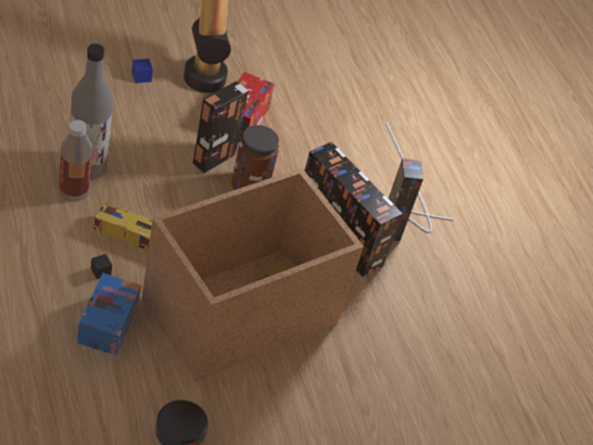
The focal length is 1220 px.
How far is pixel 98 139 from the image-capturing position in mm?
2282

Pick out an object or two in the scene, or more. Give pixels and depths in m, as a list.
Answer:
- box [220, 126]: 2.348 m
- can [182, 424]: 1.993 m

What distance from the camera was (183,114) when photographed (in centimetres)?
252.5

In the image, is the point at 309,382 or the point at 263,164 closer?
the point at 309,382

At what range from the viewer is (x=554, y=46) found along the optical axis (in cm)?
290.6

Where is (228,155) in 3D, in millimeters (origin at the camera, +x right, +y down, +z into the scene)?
(-137, -135, 2450)

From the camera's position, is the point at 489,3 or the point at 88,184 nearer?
the point at 88,184

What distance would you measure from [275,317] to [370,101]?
0.74 m

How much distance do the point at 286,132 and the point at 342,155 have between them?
26.9cm

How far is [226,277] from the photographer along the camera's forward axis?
7.398 feet

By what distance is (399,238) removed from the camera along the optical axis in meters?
2.39

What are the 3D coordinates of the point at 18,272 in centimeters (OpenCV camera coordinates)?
(-49.8, 8.9, 218.2)

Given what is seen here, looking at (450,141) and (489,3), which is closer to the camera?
(450,141)

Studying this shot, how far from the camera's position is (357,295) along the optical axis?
2.29 metres

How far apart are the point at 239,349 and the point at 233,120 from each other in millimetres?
503

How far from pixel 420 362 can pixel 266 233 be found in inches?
14.49

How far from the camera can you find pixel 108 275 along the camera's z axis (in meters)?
2.14

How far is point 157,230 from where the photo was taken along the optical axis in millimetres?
2029
